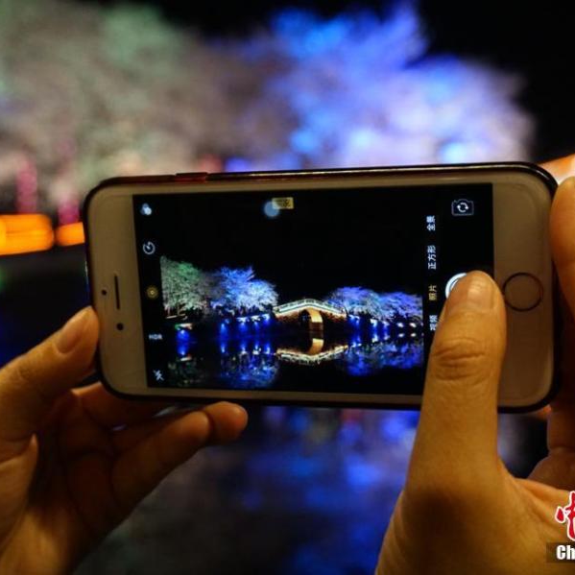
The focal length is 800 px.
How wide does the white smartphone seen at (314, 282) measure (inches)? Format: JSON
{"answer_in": 2.8}

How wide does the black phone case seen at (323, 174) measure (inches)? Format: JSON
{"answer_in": 2.7}

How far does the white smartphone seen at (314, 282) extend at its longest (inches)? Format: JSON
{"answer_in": 5.6}

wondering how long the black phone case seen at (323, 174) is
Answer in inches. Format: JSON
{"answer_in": 5.3}

